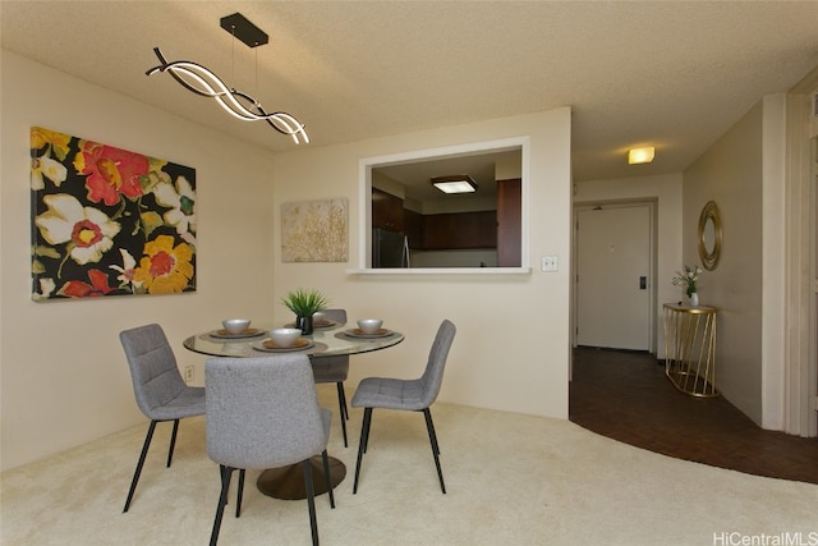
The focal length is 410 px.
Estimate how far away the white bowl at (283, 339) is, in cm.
190.6
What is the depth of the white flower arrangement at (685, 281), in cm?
401.2
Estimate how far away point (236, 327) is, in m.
2.24
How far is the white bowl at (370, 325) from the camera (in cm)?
229.1
